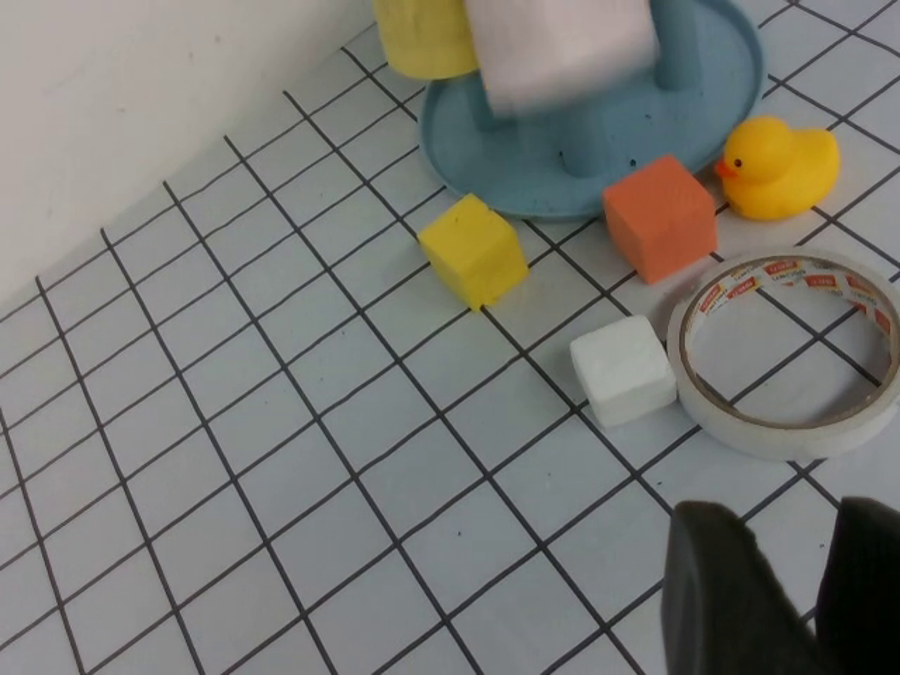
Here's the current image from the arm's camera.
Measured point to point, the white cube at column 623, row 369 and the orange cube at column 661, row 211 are 0.077 meters apart.
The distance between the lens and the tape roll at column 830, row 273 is 0.358 meters.
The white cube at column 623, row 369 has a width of 0.035 meters.
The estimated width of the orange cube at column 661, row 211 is 0.047 meters.
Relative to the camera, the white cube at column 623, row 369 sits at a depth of 0.343 meters.
